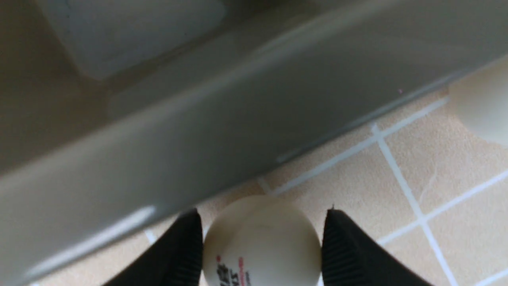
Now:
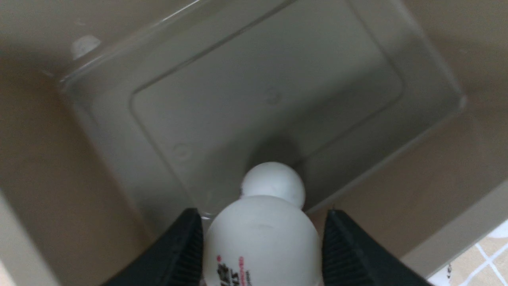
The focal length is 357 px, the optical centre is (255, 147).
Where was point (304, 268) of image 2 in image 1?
moved
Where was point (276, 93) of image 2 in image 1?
out of view
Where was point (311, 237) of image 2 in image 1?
moved
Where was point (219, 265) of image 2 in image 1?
moved
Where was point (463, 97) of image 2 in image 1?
out of view
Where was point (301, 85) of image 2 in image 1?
out of view
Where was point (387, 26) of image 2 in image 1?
out of view
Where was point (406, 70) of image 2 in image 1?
out of view
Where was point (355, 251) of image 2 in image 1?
on the gripper
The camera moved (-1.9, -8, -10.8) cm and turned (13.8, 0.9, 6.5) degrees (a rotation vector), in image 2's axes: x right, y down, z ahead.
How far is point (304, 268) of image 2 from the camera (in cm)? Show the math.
In image 1: it moved, so can't triangulate
Depth by eye ~ 10.5 cm
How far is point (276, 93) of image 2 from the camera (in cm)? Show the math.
In image 1: out of view, so can't triangulate
Depth by eye ~ 25.2 cm
